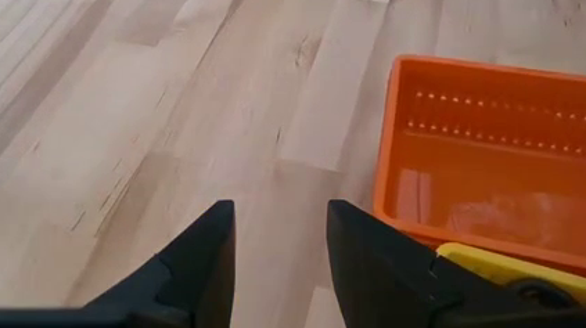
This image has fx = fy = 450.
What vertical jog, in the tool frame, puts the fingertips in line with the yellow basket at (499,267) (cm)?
down: 5.6 centimetres
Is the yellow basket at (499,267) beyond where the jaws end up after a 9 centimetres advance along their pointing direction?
no
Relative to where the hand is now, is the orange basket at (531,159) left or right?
right
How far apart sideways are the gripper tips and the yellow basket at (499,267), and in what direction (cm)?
right: 9.7 centimetres
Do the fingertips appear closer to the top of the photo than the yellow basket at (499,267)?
yes
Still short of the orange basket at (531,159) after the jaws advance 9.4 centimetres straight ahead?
yes
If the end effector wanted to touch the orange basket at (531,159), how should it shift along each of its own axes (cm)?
right: 17.4 centimetres, down: 5.1 centimetres, forward: 17.0 centimetres
